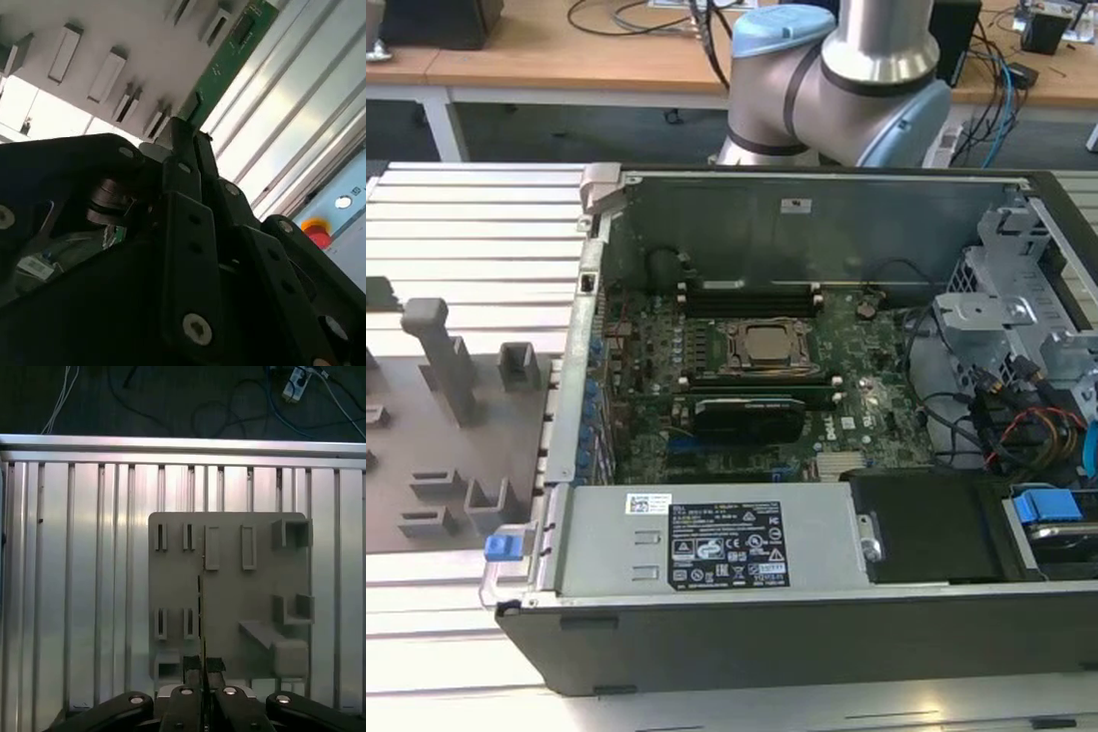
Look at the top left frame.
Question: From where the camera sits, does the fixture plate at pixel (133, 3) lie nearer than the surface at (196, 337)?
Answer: no

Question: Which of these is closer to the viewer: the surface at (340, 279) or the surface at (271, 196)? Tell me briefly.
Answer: The surface at (340, 279) is closest.

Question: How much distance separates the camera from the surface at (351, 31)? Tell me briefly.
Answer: That's 359 millimetres.

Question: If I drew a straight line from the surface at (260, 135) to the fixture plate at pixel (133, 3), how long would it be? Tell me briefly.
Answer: About 190 millimetres, straight-line.

